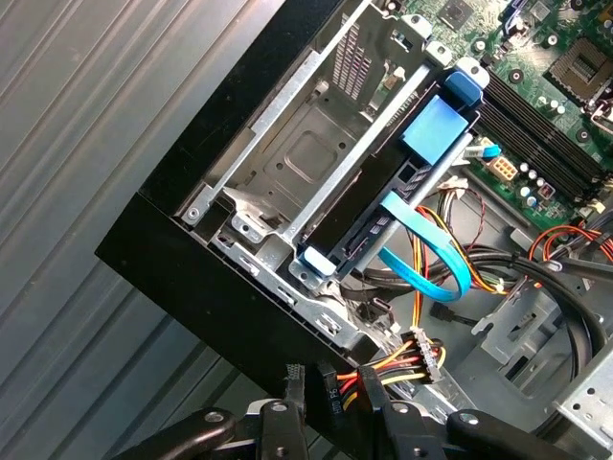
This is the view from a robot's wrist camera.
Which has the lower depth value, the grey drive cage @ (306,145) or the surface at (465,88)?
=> surface at (465,88)
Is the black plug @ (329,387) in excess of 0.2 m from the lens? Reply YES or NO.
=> NO
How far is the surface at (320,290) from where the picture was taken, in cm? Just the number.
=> 19.8
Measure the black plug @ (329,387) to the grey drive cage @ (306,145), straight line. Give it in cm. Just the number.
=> 22.9
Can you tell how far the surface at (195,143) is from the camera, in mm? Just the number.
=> 164
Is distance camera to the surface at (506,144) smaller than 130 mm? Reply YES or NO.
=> NO
